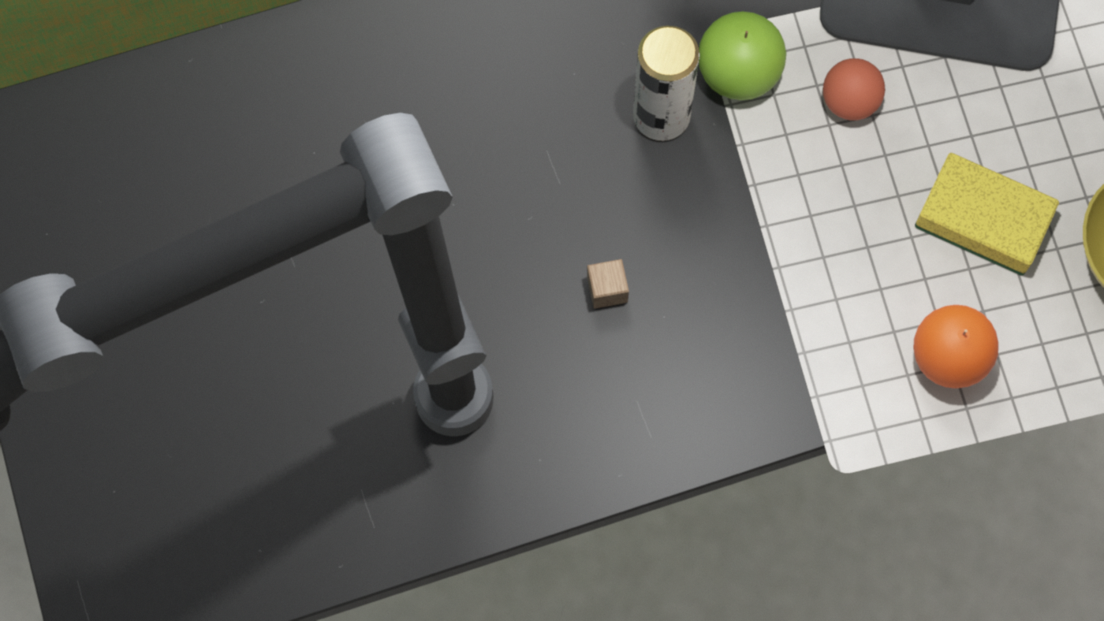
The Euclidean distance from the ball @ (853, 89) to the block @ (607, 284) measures 0.9 ft.
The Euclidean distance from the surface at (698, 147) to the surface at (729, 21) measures 0.4 ft.
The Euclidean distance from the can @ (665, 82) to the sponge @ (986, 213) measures 1.0 ft.
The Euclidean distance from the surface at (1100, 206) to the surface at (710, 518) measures 2.9 ft.
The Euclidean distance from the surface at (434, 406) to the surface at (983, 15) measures 2.1 ft.
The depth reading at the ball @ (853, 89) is 5.5 ft.
